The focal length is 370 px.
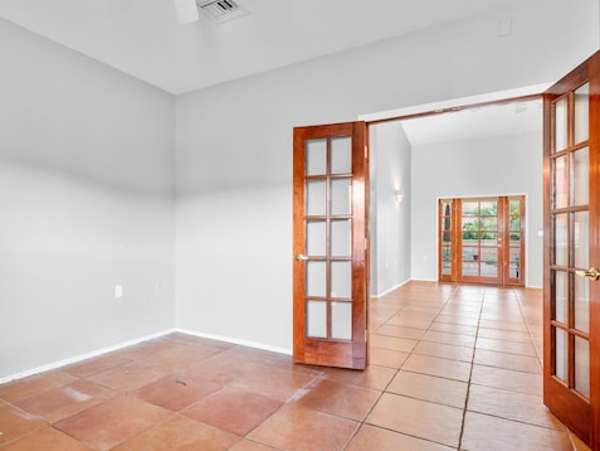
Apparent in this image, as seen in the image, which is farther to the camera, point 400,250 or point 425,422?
point 400,250

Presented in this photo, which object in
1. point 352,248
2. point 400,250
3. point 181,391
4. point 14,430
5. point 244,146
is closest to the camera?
point 14,430

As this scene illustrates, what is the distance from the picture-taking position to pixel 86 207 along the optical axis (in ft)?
11.0

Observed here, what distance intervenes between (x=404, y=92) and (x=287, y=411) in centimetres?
265

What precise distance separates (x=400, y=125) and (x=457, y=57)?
200 inches

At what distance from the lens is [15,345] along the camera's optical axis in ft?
9.10

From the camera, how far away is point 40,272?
117 inches

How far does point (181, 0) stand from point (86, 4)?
3.15 feet

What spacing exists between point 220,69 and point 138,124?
1.08m

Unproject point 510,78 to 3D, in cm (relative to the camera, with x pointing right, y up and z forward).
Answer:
(150, 106, 285)

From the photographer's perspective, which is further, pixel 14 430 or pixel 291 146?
pixel 291 146

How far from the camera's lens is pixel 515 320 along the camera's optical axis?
520 cm

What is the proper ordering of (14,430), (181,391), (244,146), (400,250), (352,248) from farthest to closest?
(400,250) → (244,146) → (352,248) → (181,391) → (14,430)

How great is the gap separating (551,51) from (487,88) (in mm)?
419

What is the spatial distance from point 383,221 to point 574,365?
192 inches

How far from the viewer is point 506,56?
2866 mm

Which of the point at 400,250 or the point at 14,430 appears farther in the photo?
the point at 400,250

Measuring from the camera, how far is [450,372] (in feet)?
10.8

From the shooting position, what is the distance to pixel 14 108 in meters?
2.80

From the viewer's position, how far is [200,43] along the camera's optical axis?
324 centimetres

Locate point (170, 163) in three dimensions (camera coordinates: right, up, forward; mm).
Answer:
(-1574, 751, 4316)

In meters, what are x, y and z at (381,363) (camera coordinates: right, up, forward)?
(0.74, -1.28, 3.47)

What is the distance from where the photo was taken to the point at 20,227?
111 inches
